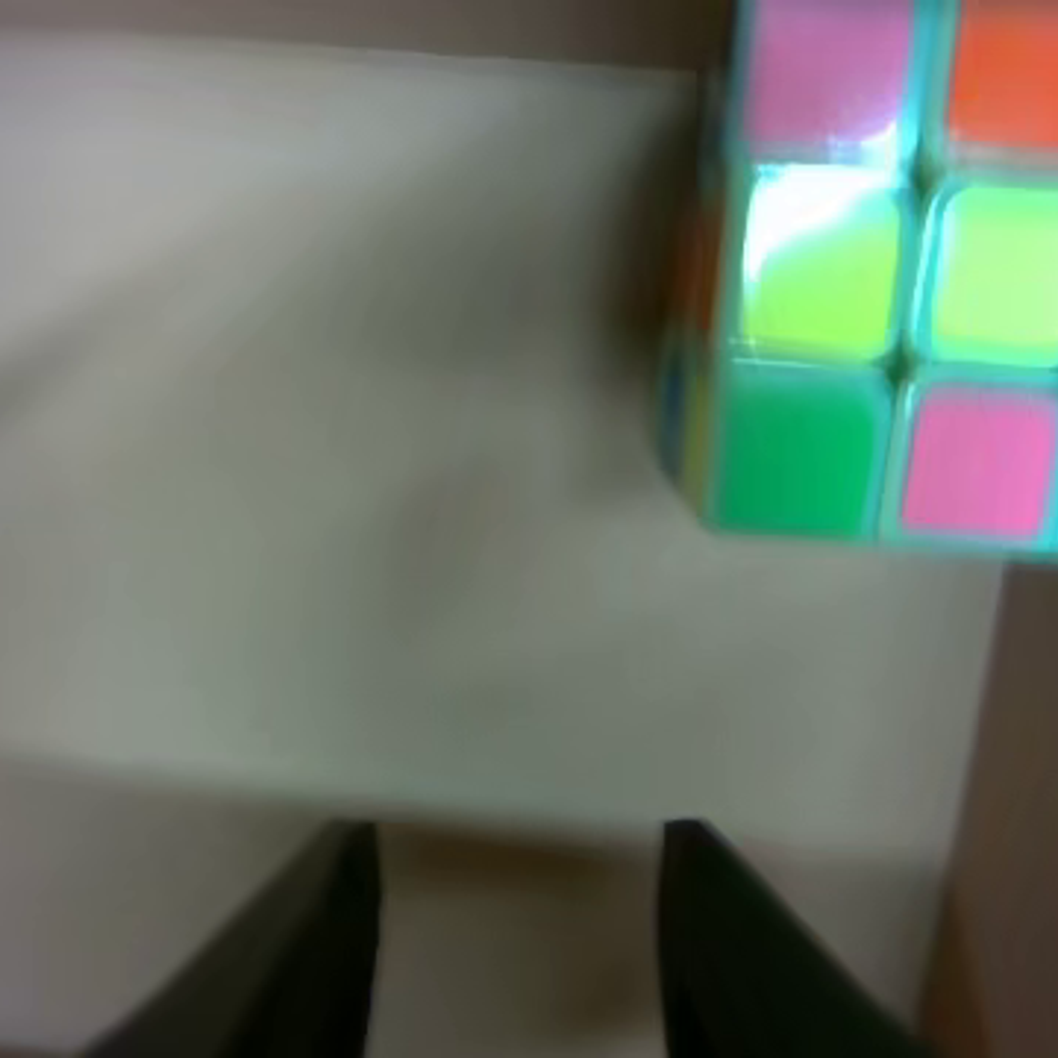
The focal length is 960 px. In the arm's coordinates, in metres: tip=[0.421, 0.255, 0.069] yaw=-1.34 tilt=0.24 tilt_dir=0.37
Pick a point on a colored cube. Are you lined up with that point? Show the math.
Colored cube: pixel (824, 230)
Going straight down, the gripper lands at: (516, 651)
Gap right in the image ≈ 0.031 m
Gap up in the image ≈ 0.064 m
Image right, in the arm's axes = (cos(yaw), sin(yaw)) = (cos(-1.34), sin(-1.34)) = (0.229, -0.973)
Image up, in the arm's axes = (-sin(yaw), cos(yaw)) = (0.973, 0.229)
Move = gap right * image right + gap up * image up = 0.031 * (0.229, -0.973) + 0.064 * (0.973, 0.229) = (0.069, -0.016) m
Goal = tip + move = (0.421, 0.255) + (0.069, -0.016) = (0.490, 0.239) m
Length of the move = sqrt(0.069^2 + (-0.016)^2) = 0.071 m
Lined up (within 0.02 m)? 0.071 >= 0.02, so no
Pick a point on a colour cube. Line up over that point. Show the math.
Colour cube: pixel (1000, 239)
Going straight down, the gripper lands at: (516, 651)
Gap right in the image ≈ 0.049 m
Gap up in the image ≈ 0.063 m
Image right, in the arm's axes = (cos(yaw), sin(yaw)) = (cos(-1.34), sin(-1.34)) = (0.229, -0.973)
Image up, in the arm's axes = (-sin(yaw), cos(yaw)) = (0.973, 0.229)
Move = gap right * image right + gap up * image up = 0.049 * (0.229, -0.973) + 0.063 * (0.973, 0.229) = (0.073, -0.033) m
Goal = tip + move = (0.421, 0.255) + (0.073, -0.033) = (0.494, 0.222) m
Length of the move = sqrt(0.073^2 + (-0.033)^2) = 0.080 m
Lined up before the move (within 0.02 m)? 0.080 >= 0.02, so no
